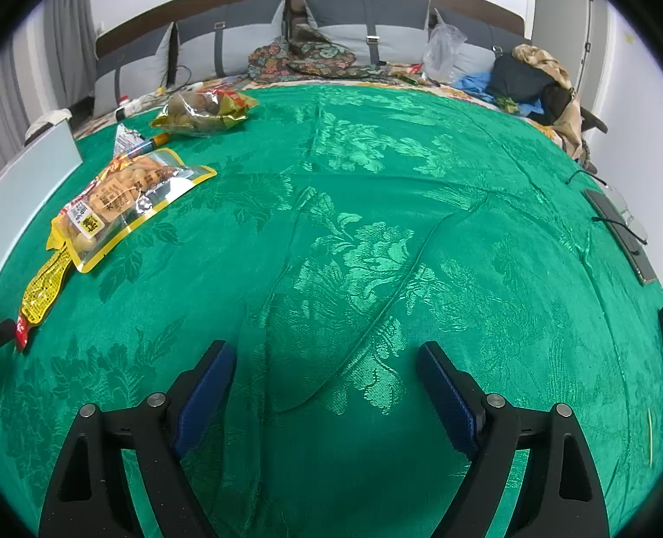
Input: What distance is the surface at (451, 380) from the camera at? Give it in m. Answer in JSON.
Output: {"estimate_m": 0.08}
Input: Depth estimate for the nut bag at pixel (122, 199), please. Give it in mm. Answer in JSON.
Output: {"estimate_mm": 158}
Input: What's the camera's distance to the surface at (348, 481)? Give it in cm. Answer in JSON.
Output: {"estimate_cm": 8}
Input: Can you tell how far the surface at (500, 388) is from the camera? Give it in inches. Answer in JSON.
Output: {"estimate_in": 4}
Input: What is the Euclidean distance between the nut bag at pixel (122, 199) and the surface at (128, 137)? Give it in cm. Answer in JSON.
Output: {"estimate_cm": 17}
